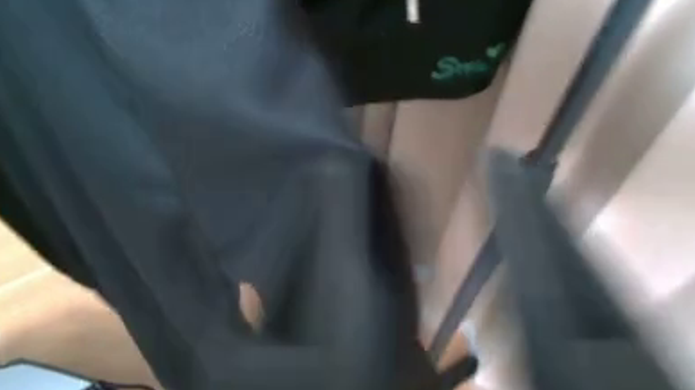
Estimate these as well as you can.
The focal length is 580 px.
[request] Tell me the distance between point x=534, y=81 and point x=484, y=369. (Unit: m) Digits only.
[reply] 0.683
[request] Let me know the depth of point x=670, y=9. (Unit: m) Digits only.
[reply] 0.509
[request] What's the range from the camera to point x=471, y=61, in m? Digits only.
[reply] 0.693
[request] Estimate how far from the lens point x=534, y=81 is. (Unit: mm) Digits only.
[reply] 666
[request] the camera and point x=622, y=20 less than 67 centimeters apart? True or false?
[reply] True.
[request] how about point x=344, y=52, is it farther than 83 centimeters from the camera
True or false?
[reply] False.
